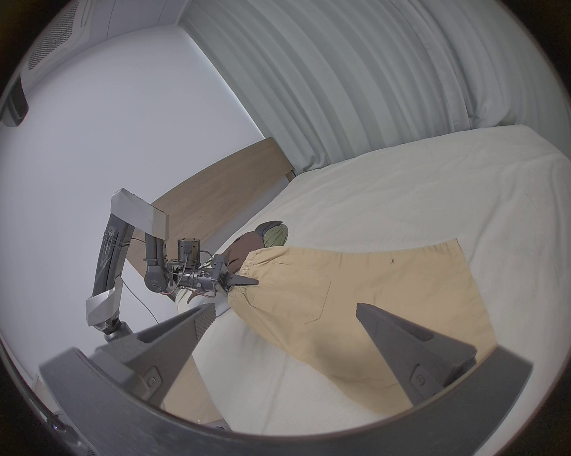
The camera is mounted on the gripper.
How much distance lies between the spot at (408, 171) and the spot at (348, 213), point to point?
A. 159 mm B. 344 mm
B. 344 mm
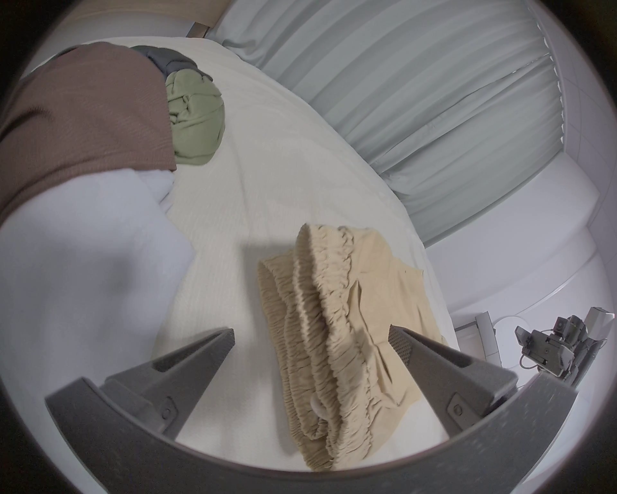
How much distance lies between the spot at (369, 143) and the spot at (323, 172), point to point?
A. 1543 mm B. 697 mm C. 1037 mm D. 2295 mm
C. 1037 mm
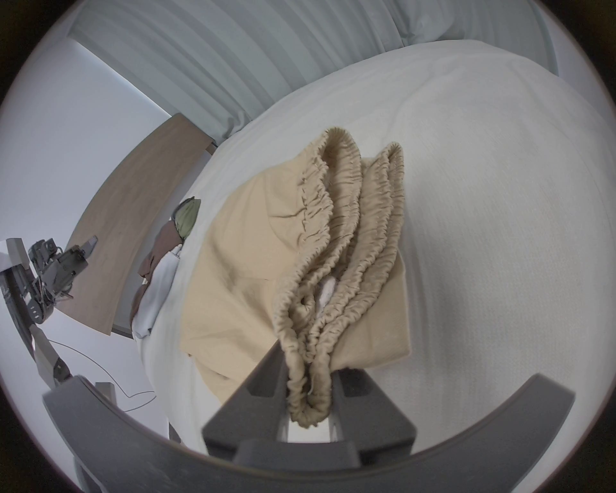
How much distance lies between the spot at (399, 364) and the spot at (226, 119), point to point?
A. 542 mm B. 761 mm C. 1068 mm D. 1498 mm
D. 1498 mm
